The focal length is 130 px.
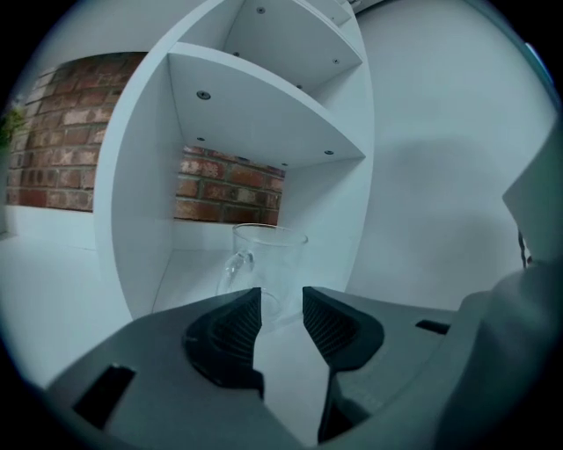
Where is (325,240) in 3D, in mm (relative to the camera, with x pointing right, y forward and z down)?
(79, 242, 30)

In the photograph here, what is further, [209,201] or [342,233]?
[209,201]

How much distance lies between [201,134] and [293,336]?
328mm

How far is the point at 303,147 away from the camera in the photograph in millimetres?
195

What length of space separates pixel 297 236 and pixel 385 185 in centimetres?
20.5

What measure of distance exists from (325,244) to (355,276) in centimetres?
9.1

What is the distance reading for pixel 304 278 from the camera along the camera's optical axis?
276 millimetres

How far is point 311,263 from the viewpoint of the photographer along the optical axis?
265 mm

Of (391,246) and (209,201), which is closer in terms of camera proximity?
(391,246)

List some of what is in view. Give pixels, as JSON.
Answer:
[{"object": "clear glass cup", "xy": [264, 262]}]

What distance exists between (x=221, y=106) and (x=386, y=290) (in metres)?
0.357

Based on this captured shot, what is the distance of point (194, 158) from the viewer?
0.980ft

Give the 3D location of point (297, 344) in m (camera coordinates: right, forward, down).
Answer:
(0.017, 0.124, 0.141)

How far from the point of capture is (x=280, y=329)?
14.2 centimetres

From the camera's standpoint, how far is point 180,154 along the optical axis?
0.202 metres

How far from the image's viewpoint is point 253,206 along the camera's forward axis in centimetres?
42.4

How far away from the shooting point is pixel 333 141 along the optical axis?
6.28 inches

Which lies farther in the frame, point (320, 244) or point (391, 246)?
point (320, 244)
